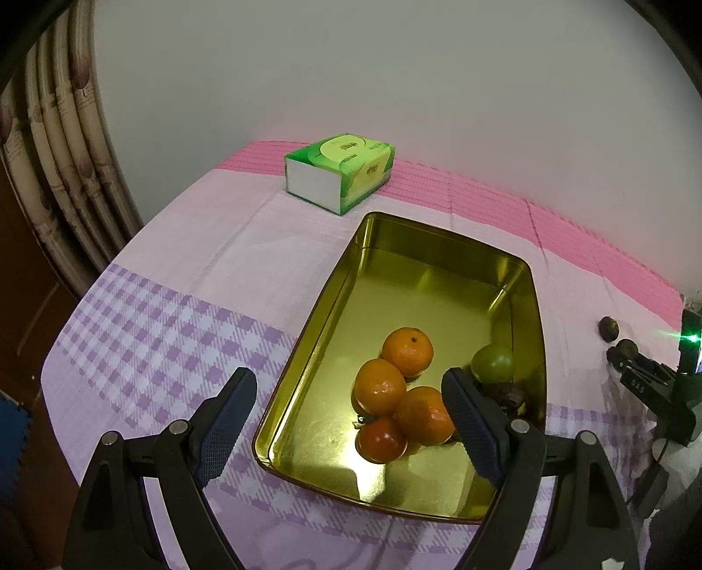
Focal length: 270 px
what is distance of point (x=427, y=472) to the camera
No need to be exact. It's 6 inches away.
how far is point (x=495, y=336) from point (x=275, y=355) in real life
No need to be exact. About 8 inches, straight-line.
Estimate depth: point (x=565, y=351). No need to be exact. It's 9 inches away.
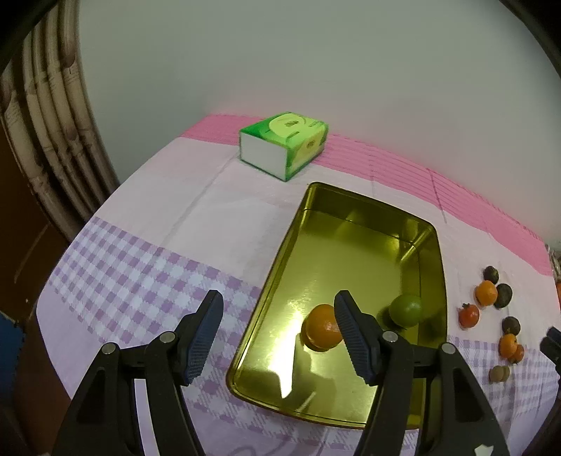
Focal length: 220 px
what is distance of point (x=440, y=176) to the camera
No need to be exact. It's 16 inches away.
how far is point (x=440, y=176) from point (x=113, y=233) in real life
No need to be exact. About 26 inches, straight-line.
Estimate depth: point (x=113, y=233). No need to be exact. It's 9 inches away.
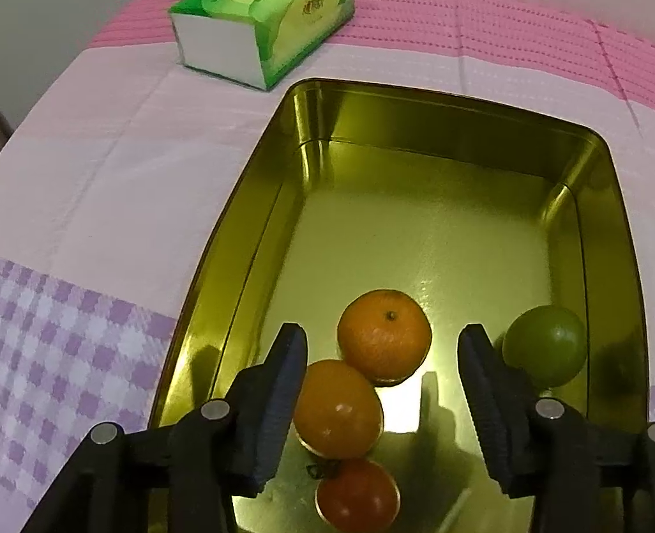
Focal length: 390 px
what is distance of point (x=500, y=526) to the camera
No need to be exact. It's 5 inches away.
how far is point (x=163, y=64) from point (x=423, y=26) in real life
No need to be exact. About 9 inches, straight-line.
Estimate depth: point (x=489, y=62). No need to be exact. It's 11 inches away.
